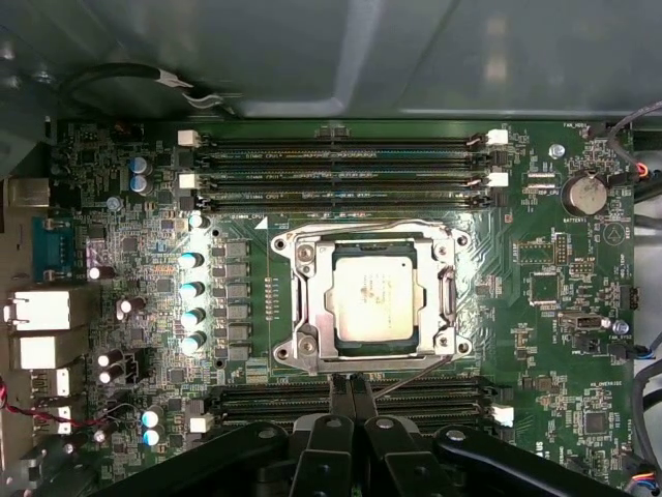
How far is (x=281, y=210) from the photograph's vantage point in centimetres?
21.1

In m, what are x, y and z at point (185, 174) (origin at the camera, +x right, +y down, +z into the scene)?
(-0.072, -0.041, 0.207)

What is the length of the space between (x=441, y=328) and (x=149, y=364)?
15.2cm

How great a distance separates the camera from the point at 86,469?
205 mm

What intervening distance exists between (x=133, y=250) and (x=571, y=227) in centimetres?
23.1

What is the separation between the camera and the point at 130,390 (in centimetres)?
20.9

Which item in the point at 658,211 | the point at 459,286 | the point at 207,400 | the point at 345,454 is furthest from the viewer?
the point at 658,211

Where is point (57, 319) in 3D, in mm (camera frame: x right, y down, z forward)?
(-119, 28, 178)

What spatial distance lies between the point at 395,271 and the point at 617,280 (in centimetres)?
12.6

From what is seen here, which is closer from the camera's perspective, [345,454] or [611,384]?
[345,454]

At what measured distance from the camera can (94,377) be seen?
0.208 meters

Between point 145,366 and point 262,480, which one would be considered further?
point 145,366

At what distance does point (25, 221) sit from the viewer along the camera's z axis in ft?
0.616

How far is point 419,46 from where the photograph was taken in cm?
13.9

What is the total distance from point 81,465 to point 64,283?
9.5 centimetres

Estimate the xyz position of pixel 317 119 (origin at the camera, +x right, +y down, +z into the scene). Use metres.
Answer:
(-0.006, -0.071, 0.212)

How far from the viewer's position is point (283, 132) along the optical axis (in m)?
0.210

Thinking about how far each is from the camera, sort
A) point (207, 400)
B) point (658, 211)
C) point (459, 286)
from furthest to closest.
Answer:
point (658, 211)
point (459, 286)
point (207, 400)

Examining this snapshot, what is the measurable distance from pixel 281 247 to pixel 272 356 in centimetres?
5.7

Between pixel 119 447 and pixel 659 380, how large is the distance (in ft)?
0.993

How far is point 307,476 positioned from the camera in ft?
0.273

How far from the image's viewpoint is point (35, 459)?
183 millimetres

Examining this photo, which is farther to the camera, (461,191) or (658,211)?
(658,211)
